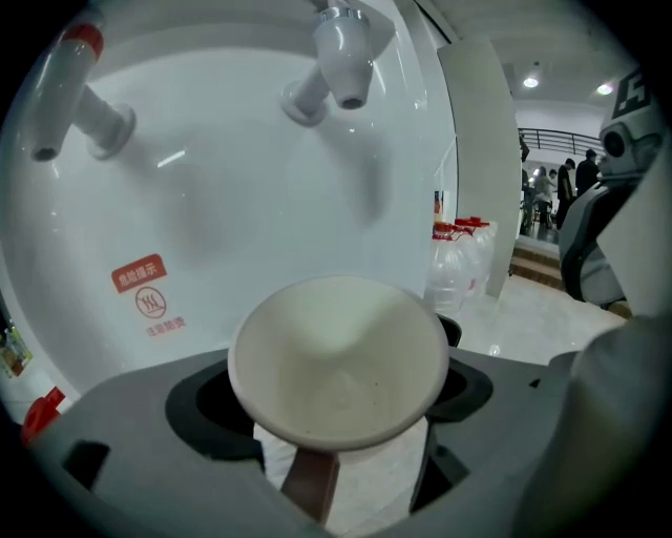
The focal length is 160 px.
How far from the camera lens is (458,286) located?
51.2 centimetres

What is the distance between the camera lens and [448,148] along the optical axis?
30.77 inches

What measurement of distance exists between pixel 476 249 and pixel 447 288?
203mm

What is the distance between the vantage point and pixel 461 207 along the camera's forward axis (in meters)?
0.870

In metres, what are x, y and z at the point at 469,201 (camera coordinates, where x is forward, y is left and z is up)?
(0.809, -0.868, 0.438)

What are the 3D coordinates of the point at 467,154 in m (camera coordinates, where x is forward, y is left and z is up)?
(0.708, -0.838, 0.725)

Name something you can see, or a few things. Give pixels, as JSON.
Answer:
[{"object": "cup", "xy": [338, 356]}, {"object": "white tap", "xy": [342, 58]}, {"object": "red label", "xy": [141, 275]}, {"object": "dispenser", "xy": [243, 210]}, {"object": "red tap", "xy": [63, 85]}]

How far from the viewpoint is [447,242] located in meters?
0.493

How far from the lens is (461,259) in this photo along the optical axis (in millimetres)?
498

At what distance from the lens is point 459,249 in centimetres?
49.5

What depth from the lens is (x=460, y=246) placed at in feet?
1.622

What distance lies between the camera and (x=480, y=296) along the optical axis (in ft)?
1.828
